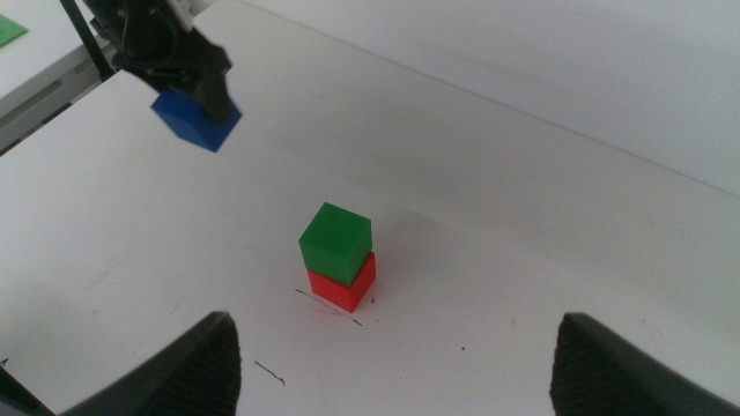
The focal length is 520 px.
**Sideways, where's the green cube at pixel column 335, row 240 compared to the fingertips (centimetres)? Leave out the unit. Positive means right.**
-3.7

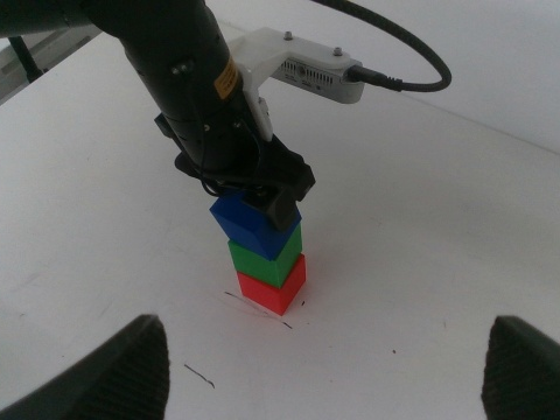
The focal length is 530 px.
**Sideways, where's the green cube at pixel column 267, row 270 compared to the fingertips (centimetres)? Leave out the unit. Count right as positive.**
-3.5

